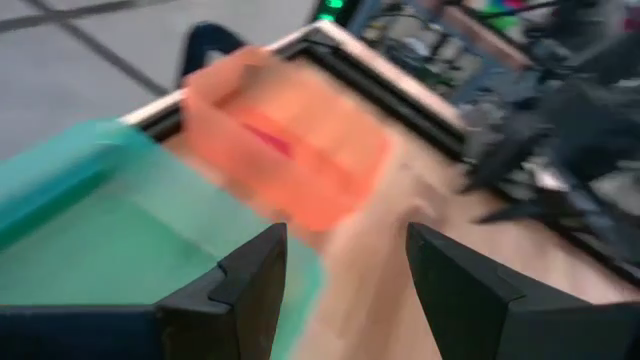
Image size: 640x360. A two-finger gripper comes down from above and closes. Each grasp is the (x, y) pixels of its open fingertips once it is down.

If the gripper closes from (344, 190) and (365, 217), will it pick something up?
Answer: Yes

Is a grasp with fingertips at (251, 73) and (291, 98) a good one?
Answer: No

